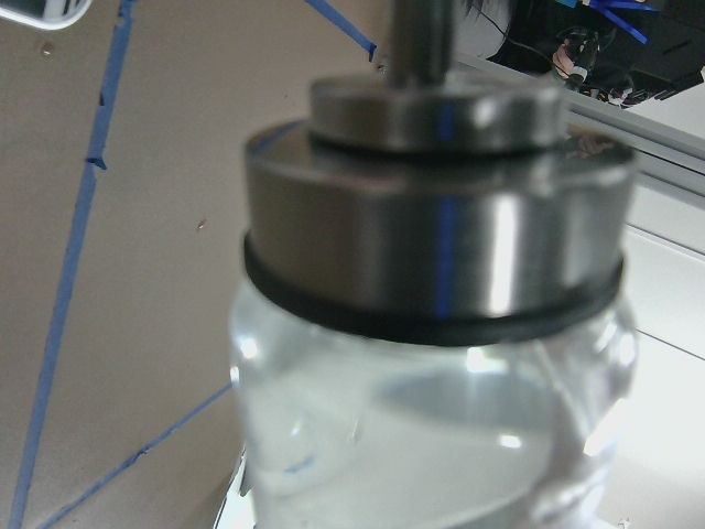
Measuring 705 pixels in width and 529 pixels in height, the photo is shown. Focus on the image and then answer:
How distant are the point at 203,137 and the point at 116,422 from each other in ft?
0.73

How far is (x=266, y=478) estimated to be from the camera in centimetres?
27.7

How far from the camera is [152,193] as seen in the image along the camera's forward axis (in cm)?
30.6

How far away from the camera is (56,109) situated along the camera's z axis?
21.9cm

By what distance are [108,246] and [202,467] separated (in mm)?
423

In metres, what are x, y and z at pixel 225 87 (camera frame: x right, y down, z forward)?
(-0.082, -0.112, 0.327)

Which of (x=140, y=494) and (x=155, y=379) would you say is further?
(x=140, y=494)

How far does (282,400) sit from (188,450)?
0.32 meters

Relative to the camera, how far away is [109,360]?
340 mm

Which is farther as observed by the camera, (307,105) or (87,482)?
(307,105)

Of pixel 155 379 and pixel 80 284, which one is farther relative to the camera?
pixel 155 379

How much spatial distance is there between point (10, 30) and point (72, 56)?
30 mm

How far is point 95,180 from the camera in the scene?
258mm

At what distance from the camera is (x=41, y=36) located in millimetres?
198

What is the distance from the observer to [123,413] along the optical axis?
38.8 cm

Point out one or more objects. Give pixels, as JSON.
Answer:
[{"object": "sauce", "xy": [441, 441]}]

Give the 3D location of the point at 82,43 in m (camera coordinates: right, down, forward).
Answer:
(-0.116, -0.094, 0.217)

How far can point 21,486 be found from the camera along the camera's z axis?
308mm
